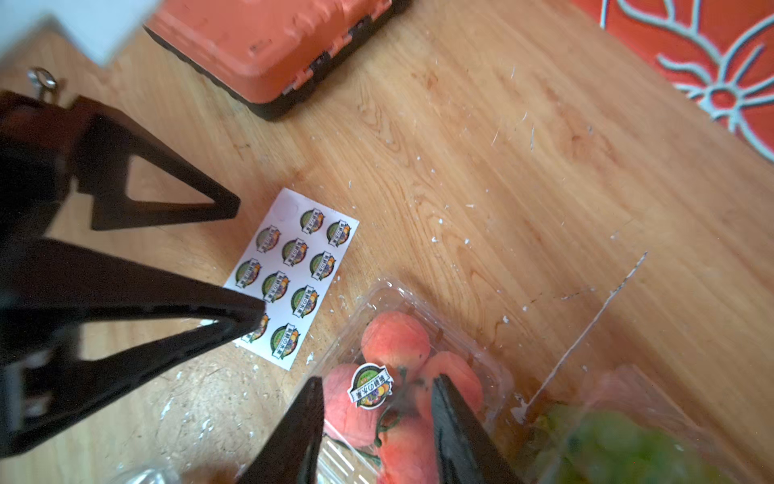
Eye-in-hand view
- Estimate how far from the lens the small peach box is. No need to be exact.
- 17 centimetres
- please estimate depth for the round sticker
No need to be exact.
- 16 centimetres
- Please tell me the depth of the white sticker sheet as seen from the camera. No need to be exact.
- 22 centimetres
